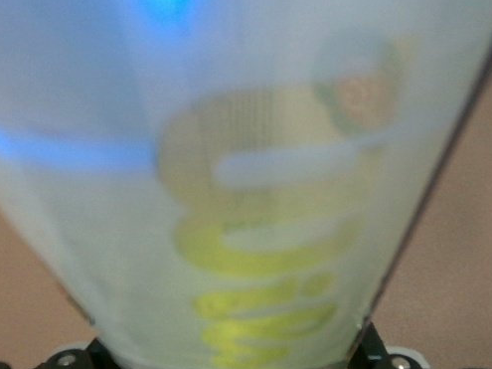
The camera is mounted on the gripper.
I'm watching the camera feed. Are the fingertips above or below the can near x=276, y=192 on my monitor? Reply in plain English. In the image, the fingertips are below the can near x=276, y=192.
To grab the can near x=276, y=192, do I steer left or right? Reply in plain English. For alignment with the can near x=276, y=192, the direction of travel is right.
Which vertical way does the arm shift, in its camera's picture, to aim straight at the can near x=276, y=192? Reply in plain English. For the fingers to point right at the can near x=276, y=192, the wrist-cam view says move up.
